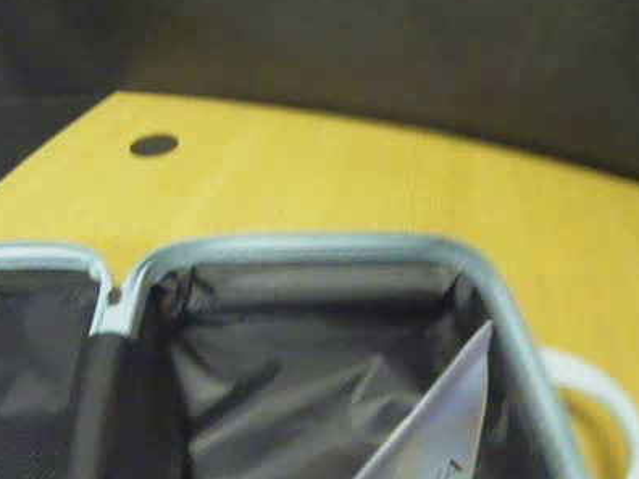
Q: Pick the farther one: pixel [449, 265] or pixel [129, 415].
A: pixel [449, 265]
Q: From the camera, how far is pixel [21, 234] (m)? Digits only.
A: 0.417
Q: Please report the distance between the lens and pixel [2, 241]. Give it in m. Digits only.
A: 0.408
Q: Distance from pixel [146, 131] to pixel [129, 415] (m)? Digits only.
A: 0.445
